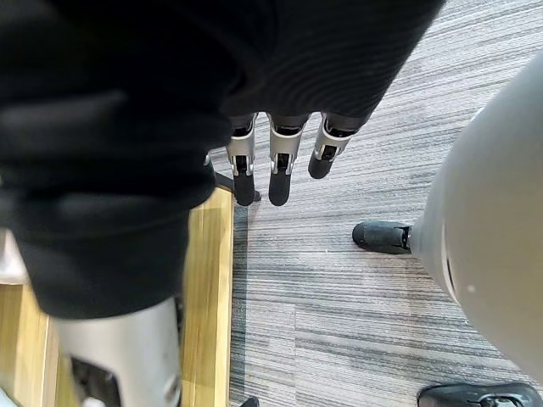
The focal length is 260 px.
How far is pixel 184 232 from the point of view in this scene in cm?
6.2

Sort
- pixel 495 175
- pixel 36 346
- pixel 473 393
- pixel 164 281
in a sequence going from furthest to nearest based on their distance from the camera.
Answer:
pixel 473 393, pixel 36 346, pixel 495 175, pixel 164 281

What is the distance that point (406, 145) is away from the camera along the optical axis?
0.529 metres

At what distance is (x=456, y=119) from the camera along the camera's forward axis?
493 millimetres

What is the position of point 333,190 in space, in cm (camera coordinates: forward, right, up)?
(59.5, 15.9, 5.2)

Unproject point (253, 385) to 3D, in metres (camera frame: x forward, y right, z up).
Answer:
(0.629, -0.027, -0.425)

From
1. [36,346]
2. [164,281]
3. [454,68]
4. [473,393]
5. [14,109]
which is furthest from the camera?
[454,68]

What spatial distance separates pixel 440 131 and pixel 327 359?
524mm

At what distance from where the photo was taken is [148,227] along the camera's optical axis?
5.1cm

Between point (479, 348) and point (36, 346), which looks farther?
point (479, 348)

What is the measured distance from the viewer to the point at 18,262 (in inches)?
11.71

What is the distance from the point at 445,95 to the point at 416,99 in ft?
0.169

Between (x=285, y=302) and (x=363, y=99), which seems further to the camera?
(x=285, y=302)

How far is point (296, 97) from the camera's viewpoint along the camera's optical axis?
0.220ft

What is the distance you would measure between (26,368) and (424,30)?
0.480 m

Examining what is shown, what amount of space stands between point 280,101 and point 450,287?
15.0 cm

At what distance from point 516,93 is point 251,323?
0.660 m

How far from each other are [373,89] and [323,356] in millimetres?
609

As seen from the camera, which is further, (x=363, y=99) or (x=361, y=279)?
(x=361, y=279)

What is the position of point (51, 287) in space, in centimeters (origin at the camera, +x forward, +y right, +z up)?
(4.7, -3.9, -1.4)

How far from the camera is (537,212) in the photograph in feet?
0.293

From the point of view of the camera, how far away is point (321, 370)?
0.558 m

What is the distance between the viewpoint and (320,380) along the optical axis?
21.88 inches
